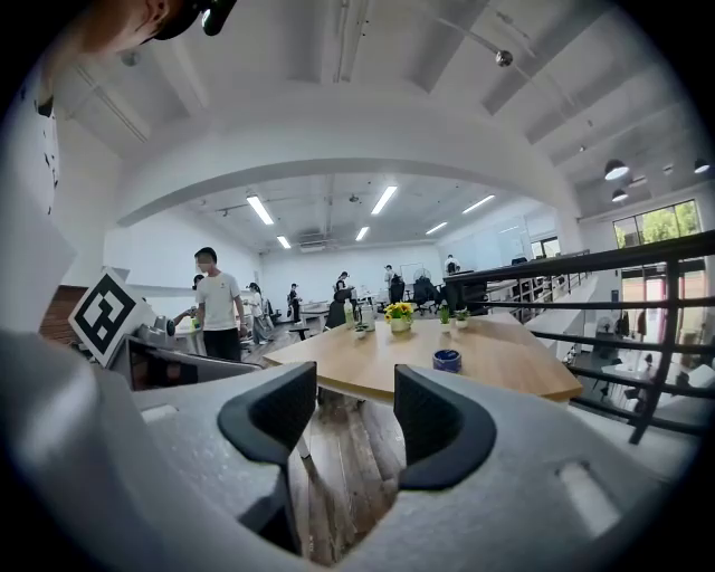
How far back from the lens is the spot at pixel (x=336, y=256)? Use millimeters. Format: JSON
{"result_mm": 5510}
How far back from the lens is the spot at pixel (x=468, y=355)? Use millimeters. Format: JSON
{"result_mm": 499}
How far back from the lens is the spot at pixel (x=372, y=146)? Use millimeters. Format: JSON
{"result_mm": 1296}
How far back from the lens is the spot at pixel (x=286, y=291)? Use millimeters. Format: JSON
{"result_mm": 5303}
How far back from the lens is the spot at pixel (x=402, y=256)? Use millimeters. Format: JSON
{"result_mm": 5692}
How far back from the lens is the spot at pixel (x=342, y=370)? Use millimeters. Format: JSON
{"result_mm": 586}
